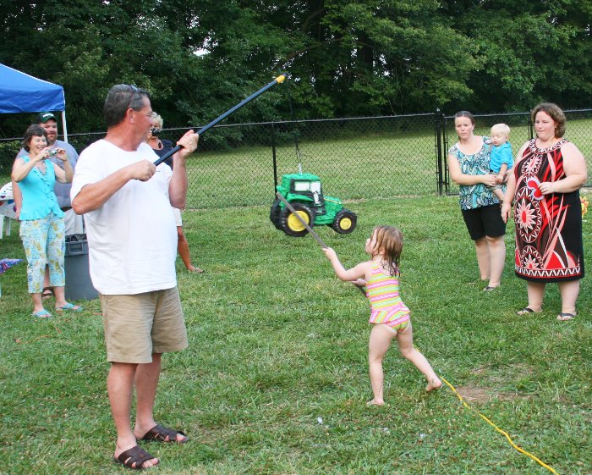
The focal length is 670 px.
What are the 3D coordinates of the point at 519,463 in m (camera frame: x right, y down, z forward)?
(1.01, 1.02, 3.05)

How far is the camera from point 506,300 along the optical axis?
17.9ft

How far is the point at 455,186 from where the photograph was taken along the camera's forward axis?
40.1 feet

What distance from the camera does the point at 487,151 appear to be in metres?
5.76

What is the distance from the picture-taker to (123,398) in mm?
3117

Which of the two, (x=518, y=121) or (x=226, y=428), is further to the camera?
(x=518, y=121)

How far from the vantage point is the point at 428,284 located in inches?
238

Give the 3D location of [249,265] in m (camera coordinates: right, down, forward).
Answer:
(-0.49, 0.30, 7.17)

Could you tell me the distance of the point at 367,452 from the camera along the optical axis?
320cm

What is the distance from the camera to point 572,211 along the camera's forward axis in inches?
193

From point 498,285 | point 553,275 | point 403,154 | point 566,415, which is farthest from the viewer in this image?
point 403,154

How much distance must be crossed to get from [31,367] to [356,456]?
2416 millimetres

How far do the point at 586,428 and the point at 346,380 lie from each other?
1.34 metres

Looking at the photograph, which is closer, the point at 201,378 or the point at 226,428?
the point at 226,428

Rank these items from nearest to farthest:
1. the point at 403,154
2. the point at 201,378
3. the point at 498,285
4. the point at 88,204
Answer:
the point at 88,204, the point at 201,378, the point at 498,285, the point at 403,154

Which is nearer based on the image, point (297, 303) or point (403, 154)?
point (297, 303)

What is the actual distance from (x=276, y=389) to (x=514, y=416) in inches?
52.9

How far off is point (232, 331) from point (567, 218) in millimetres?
2593

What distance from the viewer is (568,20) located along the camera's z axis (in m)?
34.7

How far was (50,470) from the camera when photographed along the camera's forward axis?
3.14m

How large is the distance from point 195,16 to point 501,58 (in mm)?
13525

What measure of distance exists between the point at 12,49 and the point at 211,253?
16.5 meters

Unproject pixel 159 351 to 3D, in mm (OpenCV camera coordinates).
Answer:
(-671, 561, 3316)
